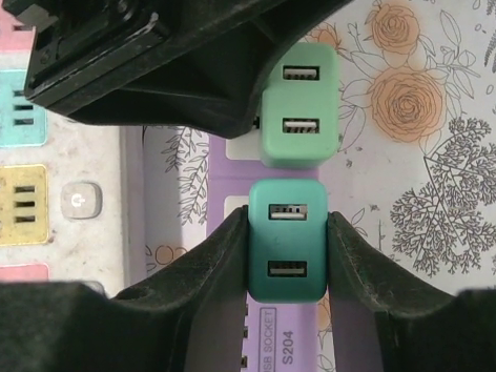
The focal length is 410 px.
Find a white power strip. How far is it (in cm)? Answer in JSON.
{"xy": [18, 142], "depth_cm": 17.6}
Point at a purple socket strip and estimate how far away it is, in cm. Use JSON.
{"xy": [273, 363], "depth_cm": 17.5}
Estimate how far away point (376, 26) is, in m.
0.221
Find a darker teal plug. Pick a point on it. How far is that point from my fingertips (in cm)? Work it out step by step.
Where the fingertips would meet: at (288, 219), depth ~ 14.9 cm
Darker teal plug: at (287, 257), depth ~ 13.0 cm
Ahead = object depth - fingertip depth = 13.0 - 14.9 = -1.9 cm
Right of the fingertips ~ 0.0 cm
Down from the fingertips ~ 1.0 cm
Total distance = sqrt(ahead**2 + right**2 + down**2) = sqrt((-1.9)**2 + 0.0**2 + 1.0**2) = 2.1 cm
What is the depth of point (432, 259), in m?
0.213
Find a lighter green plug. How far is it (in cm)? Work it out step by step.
Location: (296, 107)
Opposite edges: (262, 105), (337, 105)
Apparent span = 337 - 262 = 75 px
Physical span ~ 2.5 cm
Distance = focal length * physical span / apparent span = 410 * 2.5 / 75 = 13.7 cm
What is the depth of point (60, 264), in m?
0.173
